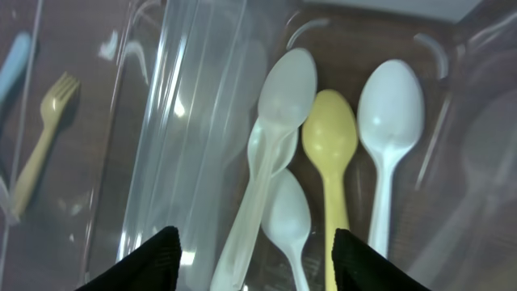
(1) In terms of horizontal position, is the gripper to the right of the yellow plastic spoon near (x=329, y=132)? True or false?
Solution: false
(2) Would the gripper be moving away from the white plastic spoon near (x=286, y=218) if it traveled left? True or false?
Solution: true
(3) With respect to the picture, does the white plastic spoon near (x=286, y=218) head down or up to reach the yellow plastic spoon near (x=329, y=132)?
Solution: up
